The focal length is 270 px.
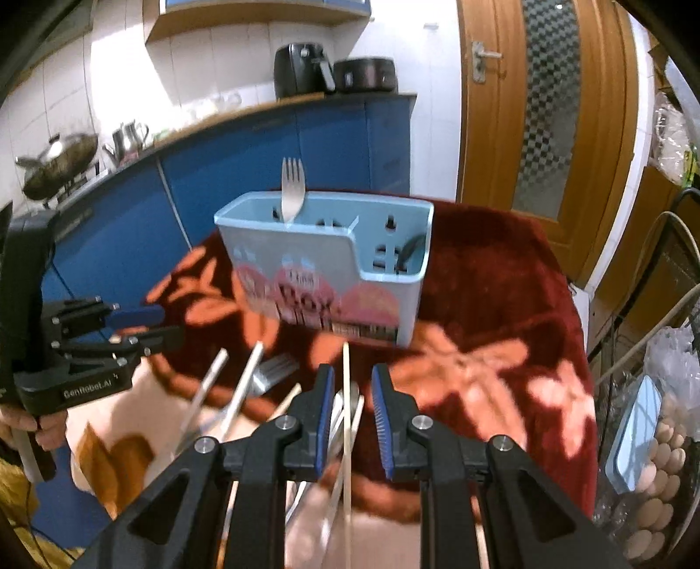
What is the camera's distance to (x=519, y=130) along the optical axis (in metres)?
0.727

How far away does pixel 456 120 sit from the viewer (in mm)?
1043

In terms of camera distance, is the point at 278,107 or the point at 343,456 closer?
the point at 343,456

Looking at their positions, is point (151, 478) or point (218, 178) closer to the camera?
point (151, 478)

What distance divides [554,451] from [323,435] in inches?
7.86

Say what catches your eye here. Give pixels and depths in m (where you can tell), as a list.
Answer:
- wooden chopstick (347, 372): 0.214 m
- wooden door (547, 110)
- dark utensil (409, 254): 0.239 m

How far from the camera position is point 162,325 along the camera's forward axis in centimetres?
27.9

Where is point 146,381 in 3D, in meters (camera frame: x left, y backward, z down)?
(0.227, -0.225, 0.085)

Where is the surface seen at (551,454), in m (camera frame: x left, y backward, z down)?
(-0.159, -0.142, 0.118)

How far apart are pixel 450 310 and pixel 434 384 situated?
0.314 feet

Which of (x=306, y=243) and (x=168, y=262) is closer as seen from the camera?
(x=306, y=243)

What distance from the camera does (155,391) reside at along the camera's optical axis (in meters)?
0.216

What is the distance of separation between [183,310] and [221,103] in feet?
2.822

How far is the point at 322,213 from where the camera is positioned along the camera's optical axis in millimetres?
244

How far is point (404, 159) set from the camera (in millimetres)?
1308

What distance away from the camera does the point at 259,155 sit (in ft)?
2.312

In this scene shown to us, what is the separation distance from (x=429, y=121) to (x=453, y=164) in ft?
0.882

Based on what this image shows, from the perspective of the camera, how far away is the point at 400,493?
148mm
